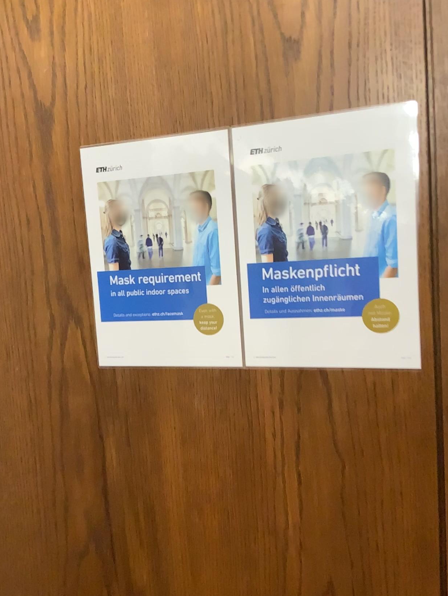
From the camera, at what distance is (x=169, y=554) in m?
0.80

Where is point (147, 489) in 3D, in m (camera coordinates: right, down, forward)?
(-0.11, 0.27, 0.81)

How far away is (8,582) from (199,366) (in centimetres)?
49

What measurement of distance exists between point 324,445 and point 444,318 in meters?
0.21

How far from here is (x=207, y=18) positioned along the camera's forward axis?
70 cm

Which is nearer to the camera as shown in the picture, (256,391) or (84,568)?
(256,391)

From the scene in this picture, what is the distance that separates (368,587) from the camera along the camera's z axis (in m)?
0.72

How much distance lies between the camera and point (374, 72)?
0.65 meters

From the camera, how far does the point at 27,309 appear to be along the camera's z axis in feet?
2.76

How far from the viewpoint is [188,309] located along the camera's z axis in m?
0.76

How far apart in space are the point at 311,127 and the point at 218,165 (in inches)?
4.8

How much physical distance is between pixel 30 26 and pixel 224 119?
12.2 inches

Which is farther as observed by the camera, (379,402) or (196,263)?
(196,263)

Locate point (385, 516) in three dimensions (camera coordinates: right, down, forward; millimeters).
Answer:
(194, 263, 699)

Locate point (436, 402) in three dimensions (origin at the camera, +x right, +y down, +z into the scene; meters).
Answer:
(0.24, 0.12, 0.66)

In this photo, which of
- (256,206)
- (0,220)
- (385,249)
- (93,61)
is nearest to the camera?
(385,249)

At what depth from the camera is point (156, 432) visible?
0.79 m

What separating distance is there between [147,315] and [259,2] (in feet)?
1.34

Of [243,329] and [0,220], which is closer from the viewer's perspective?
[243,329]

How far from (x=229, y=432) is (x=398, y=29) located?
518 millimetres

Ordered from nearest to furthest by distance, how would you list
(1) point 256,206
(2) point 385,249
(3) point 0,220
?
(2) point 385,249, (1) point 256,206, (3) point 0,220

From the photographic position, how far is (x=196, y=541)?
794 mm

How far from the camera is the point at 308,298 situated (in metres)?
0.70
